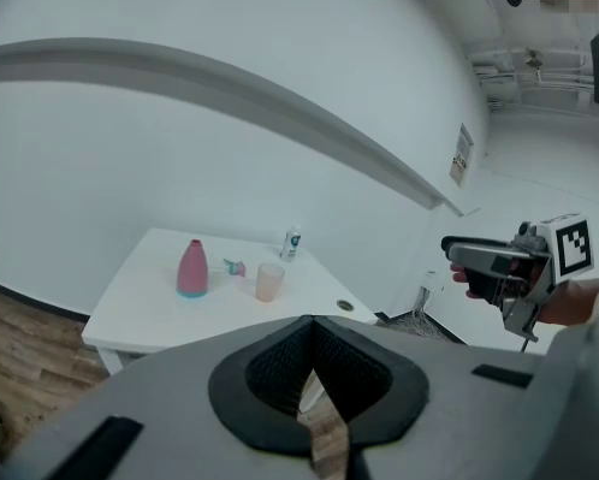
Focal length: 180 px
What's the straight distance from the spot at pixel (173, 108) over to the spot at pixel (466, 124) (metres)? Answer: 2.328 metres.
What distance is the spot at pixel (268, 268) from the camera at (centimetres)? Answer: 52.1 centimetres.
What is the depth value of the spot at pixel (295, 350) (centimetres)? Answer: 9.0 centimetres.
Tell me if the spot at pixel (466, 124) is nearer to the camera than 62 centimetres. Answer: No.
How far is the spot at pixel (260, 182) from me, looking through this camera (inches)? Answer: 33.6 inches.
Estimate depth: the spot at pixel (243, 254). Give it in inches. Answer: 29.9 inches.
